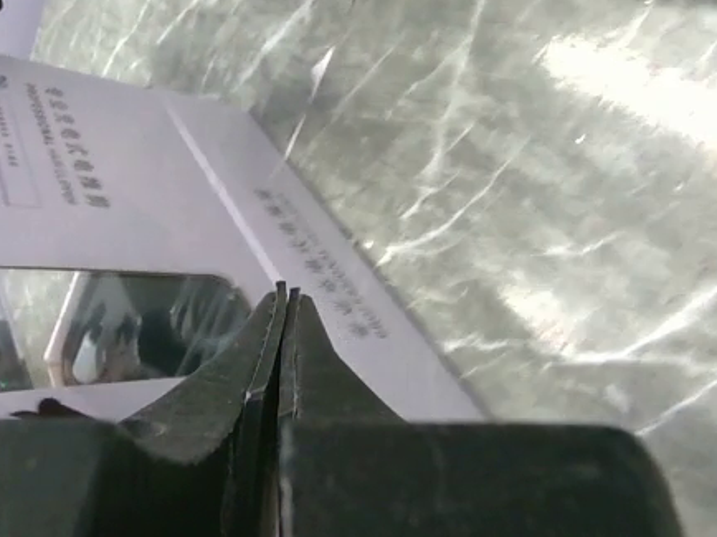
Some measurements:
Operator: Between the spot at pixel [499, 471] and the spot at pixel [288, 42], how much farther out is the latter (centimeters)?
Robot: 30.6 centimetres
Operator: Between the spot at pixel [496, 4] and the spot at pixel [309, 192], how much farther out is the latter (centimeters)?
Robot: 7.5 centimetres
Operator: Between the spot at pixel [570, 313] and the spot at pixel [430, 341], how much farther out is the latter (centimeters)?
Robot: 4.2 centimetres
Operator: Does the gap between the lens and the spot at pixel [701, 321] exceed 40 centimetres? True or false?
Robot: False
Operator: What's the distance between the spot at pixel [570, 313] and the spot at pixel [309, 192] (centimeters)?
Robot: 14.7 centimetres
